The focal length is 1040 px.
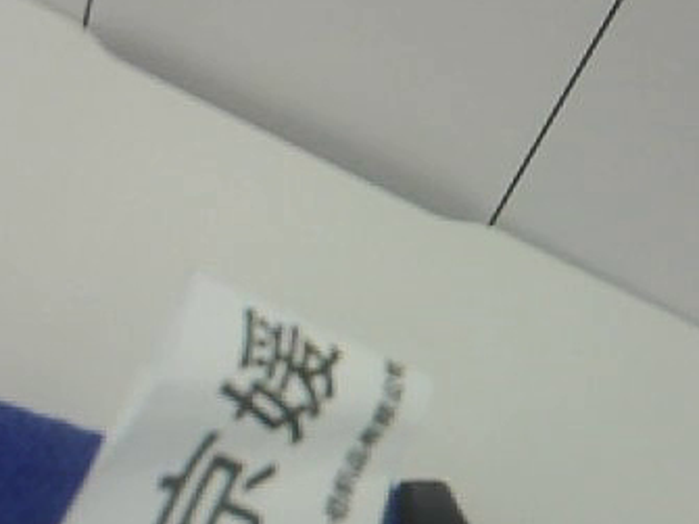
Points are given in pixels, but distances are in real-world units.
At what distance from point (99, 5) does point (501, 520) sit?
0.470 m

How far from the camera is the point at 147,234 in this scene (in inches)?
27.56

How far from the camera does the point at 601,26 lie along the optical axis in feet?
2.172

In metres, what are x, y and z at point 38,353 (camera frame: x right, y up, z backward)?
(-0.178, -0.053, -0.604)

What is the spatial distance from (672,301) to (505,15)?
258 mm

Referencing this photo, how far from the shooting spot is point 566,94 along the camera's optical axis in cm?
70.2

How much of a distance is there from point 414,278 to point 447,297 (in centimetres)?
2.8

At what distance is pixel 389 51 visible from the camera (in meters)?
0.727

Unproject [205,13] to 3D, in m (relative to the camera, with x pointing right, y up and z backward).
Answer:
(-0.103, 0.178, -0.758)

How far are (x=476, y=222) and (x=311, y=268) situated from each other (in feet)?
0.486

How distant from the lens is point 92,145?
743mm

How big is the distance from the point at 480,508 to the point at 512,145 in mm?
263

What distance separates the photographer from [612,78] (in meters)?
0.679

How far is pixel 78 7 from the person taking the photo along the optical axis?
2.610 feet

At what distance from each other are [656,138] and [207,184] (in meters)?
0.314

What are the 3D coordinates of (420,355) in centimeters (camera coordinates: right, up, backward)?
(4.8, -6.4, -70.5)

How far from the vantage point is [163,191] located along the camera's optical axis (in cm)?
73.4

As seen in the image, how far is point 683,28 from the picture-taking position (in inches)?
25.32
